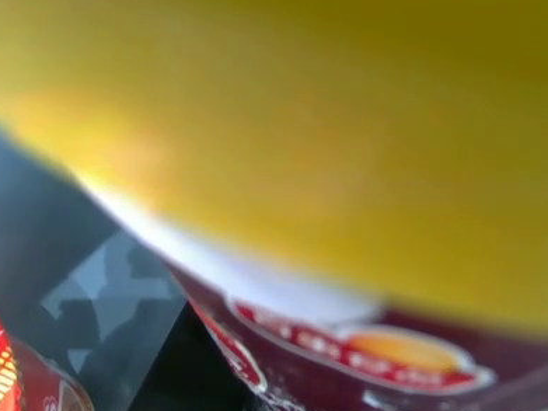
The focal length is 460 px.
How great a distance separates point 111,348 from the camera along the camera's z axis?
0.230 m

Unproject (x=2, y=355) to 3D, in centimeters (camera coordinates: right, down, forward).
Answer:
(-7.7, 4.3, 13.5)

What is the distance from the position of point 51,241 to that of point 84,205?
0.026m

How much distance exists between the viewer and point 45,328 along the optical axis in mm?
238

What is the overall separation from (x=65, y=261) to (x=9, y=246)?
0.033 meters

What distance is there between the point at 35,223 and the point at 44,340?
66 millimetres

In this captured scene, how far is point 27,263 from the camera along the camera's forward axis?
254mm

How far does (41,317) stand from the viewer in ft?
0.788

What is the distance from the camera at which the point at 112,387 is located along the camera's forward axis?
0.222 m

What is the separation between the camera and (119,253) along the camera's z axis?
0.253 m

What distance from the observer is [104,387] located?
0.729ft

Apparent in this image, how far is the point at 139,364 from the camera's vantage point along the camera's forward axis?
226 mm

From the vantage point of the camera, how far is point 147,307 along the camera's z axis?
238 mm

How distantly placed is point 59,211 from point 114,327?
0.076m

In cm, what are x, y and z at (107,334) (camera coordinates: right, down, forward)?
(-8.2, 6.4, 23.4)

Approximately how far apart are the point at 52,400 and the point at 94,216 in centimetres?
11.8

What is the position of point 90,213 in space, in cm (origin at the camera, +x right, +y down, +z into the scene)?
(-10.1, 0.5, 26.4)
